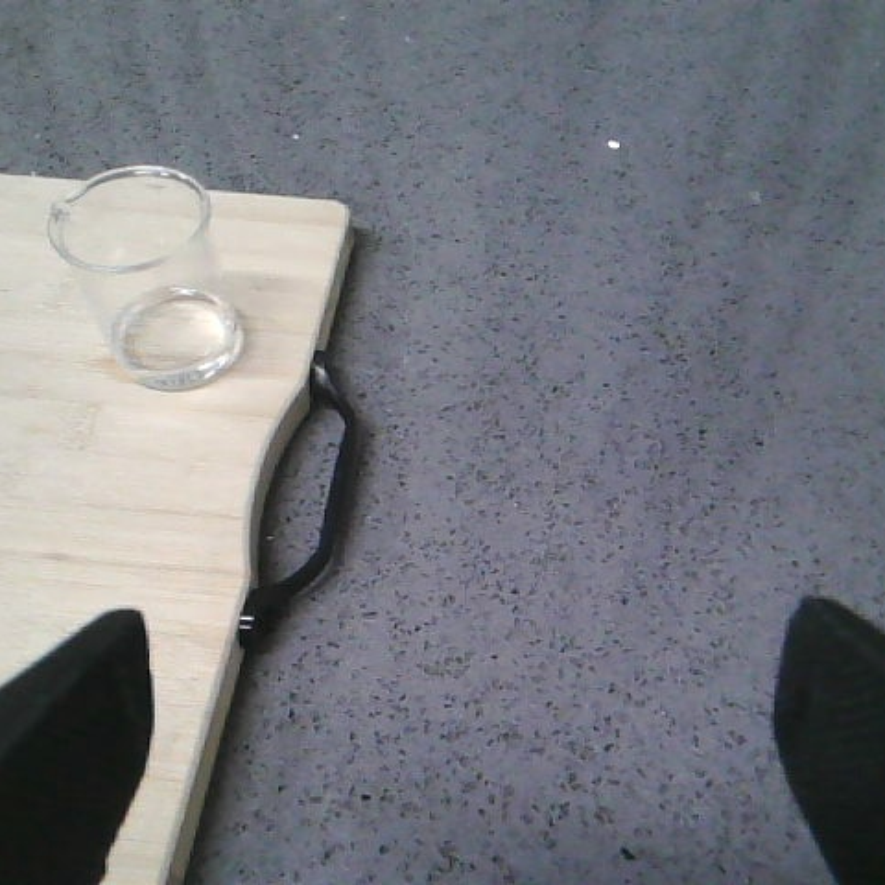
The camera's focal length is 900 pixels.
Query: Is 38 centimetres more than the distance from the fingertips to the cutting board near (58, 493)?
1: Yes 2: No
Result: 1
